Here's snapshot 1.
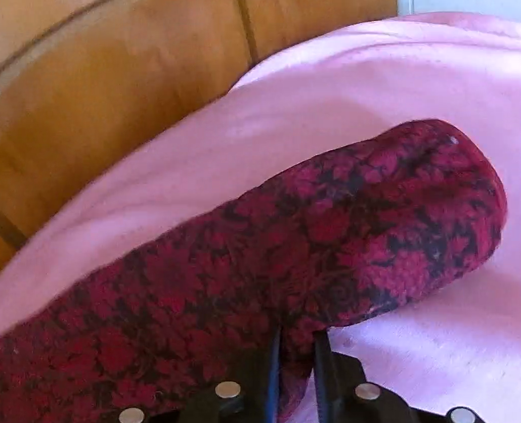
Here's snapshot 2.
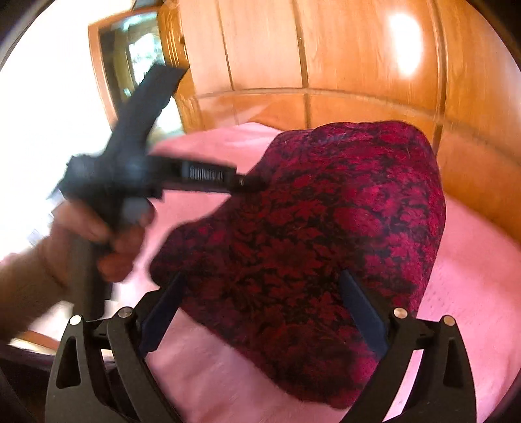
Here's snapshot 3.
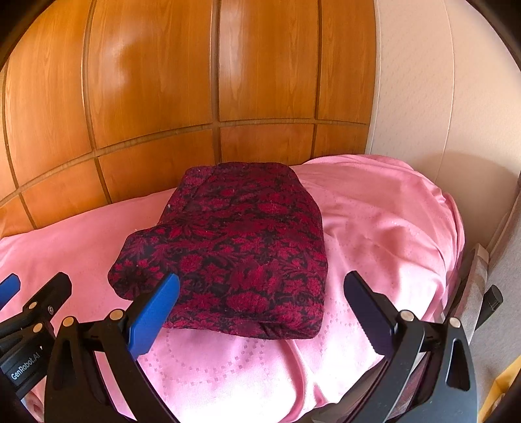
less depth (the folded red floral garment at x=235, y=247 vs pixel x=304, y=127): The folded red floral garment at x=235, y=247.
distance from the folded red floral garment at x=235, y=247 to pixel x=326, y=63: 0.78 metres.
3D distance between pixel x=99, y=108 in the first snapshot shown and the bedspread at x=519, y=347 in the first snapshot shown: 0.47 metres.
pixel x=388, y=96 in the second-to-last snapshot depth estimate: 0.33 metres.
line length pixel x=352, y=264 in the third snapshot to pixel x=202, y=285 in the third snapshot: 0.25 metres.
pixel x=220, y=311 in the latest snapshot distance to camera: 0.16 metres.
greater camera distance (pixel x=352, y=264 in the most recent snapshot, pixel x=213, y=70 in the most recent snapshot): Pixel x=213, y=70 in the most recent snapshot.
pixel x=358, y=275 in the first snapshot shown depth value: 0.11 metres.
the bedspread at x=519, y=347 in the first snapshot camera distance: 0.09 metres.
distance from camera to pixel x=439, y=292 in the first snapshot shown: 0.13 metres.
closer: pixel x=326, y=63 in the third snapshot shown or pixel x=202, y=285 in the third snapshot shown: Pixel x=202, y=285 in the third snapshot shown.
